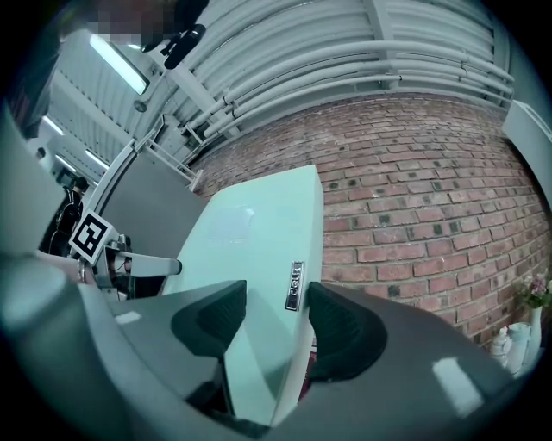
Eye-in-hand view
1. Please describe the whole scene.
A wide-angle camera looks out over the dark jaws of a gripper, with a pale green, flat box-like object between them. Behind it is a red brick wall beneath a white ceiling with pipes and bright tube lights. A black-and-white square marker is on the left, and flowers in a pale vase stand at the right edge.
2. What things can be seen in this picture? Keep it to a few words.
Pale green box-like object, gripper, brick wall, pipes, lights, flowers
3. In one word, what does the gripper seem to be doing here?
Grasping
4. Tell me how far into the scene the spot located at (295, 285) sits, measured from the camera. Answer in a sentence.
It's roughly 92 mm from the lens.
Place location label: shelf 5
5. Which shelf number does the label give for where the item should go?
Shelf 5
